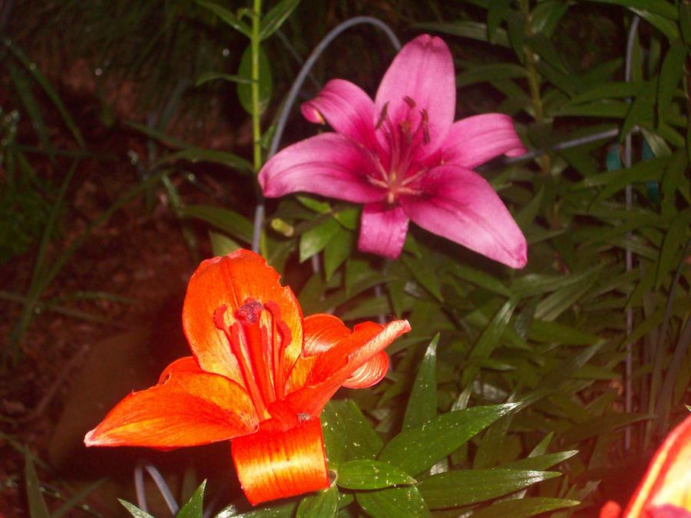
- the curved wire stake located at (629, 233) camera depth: 0.768 m
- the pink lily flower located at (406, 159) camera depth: 0.636 m
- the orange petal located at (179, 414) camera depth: 0.453 m
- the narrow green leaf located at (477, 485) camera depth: 0.527 m
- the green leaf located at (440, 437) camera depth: 0.517 m
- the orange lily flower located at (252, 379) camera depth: 0.489 m
